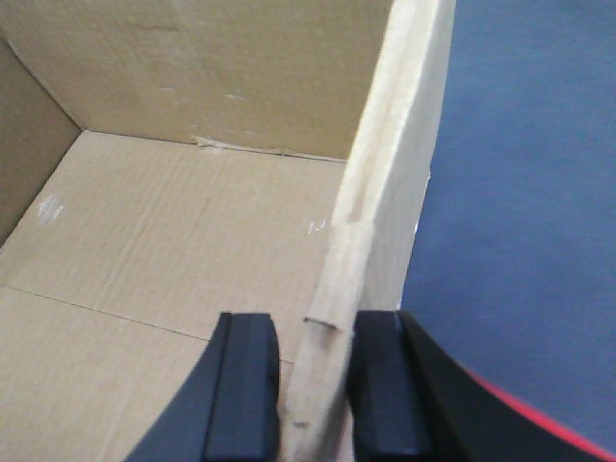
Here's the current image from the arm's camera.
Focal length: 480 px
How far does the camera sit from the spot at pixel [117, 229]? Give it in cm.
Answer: 36 cm
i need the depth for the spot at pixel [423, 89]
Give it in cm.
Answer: 12 cm
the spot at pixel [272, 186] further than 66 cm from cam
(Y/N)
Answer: N
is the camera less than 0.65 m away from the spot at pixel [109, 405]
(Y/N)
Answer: Y
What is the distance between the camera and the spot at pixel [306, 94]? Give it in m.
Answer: 0.29 m
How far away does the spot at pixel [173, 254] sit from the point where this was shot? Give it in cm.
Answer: 33 cm
